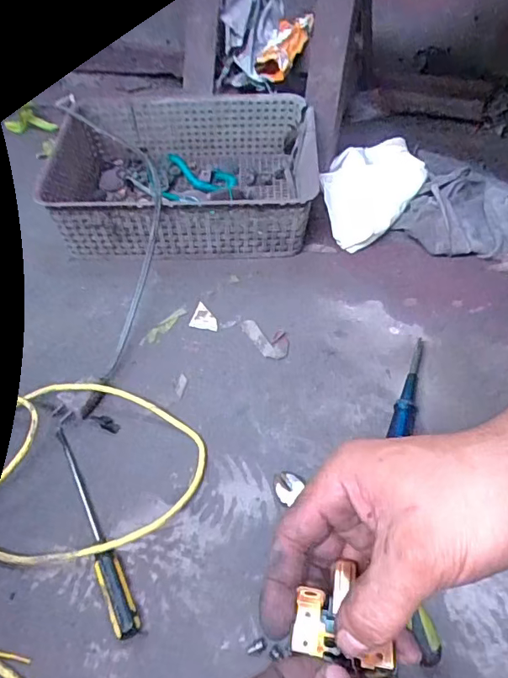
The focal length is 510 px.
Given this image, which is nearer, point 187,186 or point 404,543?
point 404,543

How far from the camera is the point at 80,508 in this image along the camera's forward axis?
47.1cm

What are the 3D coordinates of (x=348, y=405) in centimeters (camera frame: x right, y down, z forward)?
(9.8, 6.9, 53.4)

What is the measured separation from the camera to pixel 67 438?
0.516 metres

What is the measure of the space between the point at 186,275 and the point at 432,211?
0.336 m

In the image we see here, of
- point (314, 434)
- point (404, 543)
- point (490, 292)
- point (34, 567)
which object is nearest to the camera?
point (404, 543)

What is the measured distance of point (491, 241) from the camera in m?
0.677

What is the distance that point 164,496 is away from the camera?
1.564 feet

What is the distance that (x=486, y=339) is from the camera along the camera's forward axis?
58.9 centimetres

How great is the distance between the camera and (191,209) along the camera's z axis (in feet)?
2.031

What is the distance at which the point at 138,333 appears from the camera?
602 mm

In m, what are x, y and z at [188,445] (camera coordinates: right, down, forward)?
(-0.064, 0.105, 0.507)

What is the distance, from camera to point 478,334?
0.594m

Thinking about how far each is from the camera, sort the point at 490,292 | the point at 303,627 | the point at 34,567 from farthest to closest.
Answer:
the point at 490,292 > the point at 34,567 > the point at 303,627

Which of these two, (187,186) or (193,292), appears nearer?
(193,292)

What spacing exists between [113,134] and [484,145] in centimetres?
59.6

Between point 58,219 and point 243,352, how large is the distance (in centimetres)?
28.9

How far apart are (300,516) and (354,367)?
1.127ft

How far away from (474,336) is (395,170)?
0.299 metres

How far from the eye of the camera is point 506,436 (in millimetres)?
212

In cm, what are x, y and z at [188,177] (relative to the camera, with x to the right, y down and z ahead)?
(-9.8, -24.2, 77.1)

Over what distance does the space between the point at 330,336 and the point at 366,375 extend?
66 mm

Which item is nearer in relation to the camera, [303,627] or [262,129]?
[303,627]
